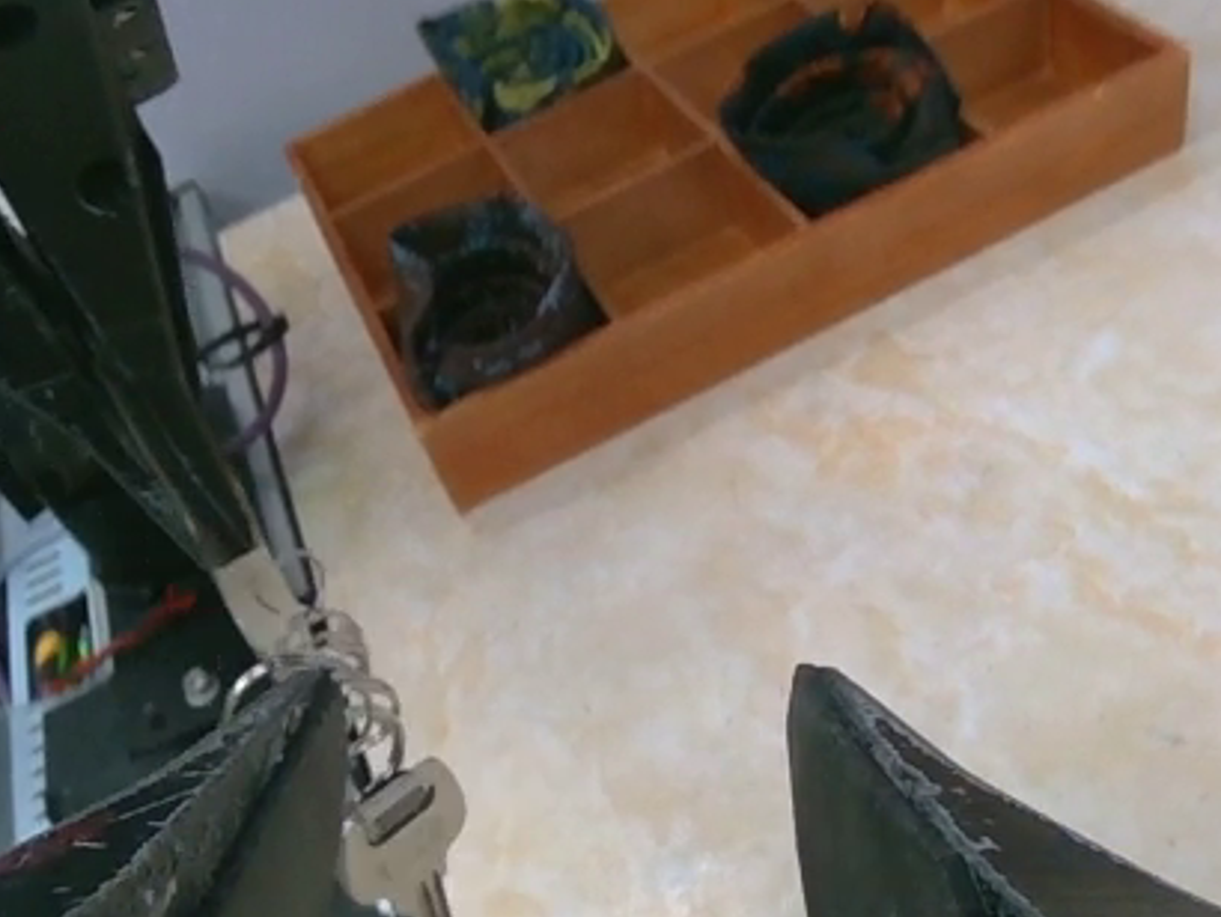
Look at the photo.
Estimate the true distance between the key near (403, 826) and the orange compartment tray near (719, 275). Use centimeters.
Close to 32.6 centimeters.
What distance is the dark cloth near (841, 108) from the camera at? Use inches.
It's 21.2 inches away.
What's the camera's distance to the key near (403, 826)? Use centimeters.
The camera is 21.5 centimeters from the key near (403, 826).
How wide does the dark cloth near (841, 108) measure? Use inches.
About 3.5 inches across.
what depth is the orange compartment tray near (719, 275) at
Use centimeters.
That's 49.6 centimeters.
